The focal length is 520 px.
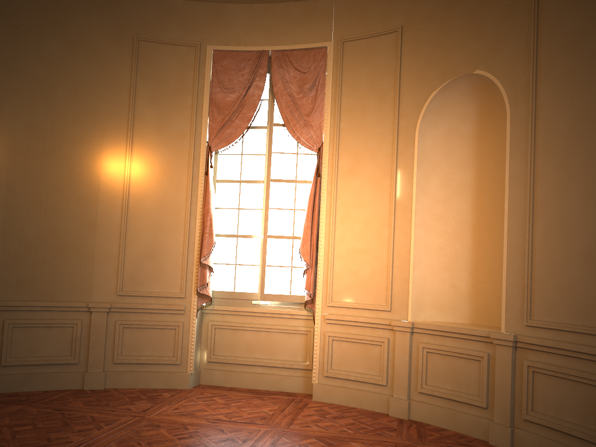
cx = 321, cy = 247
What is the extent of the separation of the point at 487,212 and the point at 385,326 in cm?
145

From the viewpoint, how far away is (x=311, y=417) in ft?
15.3

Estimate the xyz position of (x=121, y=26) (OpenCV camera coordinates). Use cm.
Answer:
(-216, -238, 557)

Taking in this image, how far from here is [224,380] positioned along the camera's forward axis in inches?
225

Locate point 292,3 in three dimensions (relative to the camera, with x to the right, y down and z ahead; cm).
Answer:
(-32, -267, 566)

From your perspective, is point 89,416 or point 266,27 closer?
point 89,416

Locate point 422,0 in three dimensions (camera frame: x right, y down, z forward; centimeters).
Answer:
(98, -239, 500)

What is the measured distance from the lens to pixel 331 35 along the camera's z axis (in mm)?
5500

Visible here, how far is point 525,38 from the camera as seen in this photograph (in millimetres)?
4179

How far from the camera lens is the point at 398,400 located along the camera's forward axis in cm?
477

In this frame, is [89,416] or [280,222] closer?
[89,416]

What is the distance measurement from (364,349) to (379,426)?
2.73ft

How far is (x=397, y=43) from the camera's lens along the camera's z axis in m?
5.14

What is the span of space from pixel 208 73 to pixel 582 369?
465 cm

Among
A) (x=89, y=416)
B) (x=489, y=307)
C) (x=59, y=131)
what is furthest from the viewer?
(x=59, y=131)

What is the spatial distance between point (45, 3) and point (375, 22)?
3384mm

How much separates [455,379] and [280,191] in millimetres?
2677

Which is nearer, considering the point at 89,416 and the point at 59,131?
the point at 89,416

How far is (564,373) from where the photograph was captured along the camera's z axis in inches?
144

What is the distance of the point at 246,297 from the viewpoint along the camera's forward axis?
18.8 ft

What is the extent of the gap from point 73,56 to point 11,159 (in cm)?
125

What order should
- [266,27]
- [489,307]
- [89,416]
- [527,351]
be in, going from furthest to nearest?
[266,27] > [489,307] > [89,416] > [527,351]

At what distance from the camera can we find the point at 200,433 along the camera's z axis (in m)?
4.05
